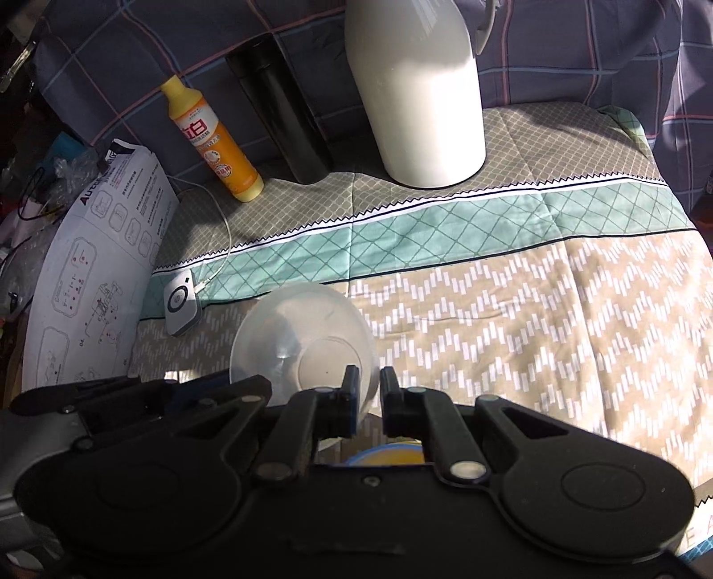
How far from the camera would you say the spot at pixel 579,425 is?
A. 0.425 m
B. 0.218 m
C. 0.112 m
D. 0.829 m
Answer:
B
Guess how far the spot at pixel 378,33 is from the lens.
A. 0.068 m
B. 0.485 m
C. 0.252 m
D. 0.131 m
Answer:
C
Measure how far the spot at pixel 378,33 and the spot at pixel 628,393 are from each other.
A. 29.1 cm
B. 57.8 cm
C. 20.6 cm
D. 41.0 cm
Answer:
D
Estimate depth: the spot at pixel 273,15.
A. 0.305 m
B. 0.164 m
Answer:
A
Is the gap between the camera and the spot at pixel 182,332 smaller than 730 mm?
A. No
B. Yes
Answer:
B
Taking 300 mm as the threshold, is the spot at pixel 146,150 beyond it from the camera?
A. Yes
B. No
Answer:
A
